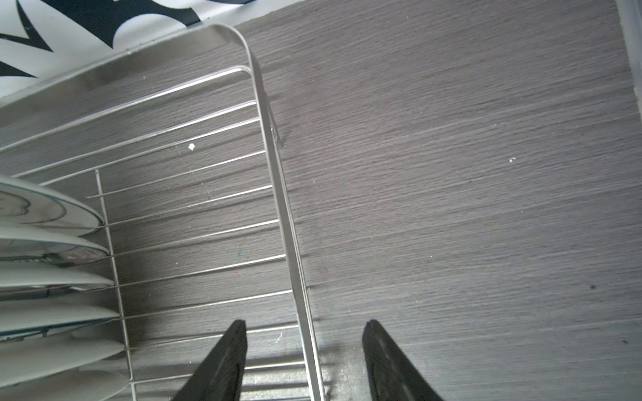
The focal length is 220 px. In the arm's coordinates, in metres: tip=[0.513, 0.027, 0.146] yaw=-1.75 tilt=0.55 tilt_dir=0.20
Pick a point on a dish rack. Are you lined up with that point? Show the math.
Dish rack: pixel (88, 164)
Where the gripper would land: (333, 262)
Error right in the image ≈ -0.288 m
Error up in the image ≈ 0.098 m
Image right, in the arm's axes = (cos(yaw), sin(yaw)) = (cos(-1.75), sin(-1.75)) = (-0.178, -0.984)
Image up, in the arm's axes = (-sin(yaw), cos(yaw)) = (0.984, -0.178)
Move = error right · image right + error up · image up = -0.288 · (-0.178, -0.984) + 0.098 · (0.984, -0.178) = (0.148, 0.266) m
New position = tip + move = (0.513, 0.027) + (0.148, 0.266) = (0.661, 0.293) m
Distance to move = √(0.148² + 0.266²) = 0.304 m
Lined up (within 0.02 m)? 0.304 ≥ 0.02, so no
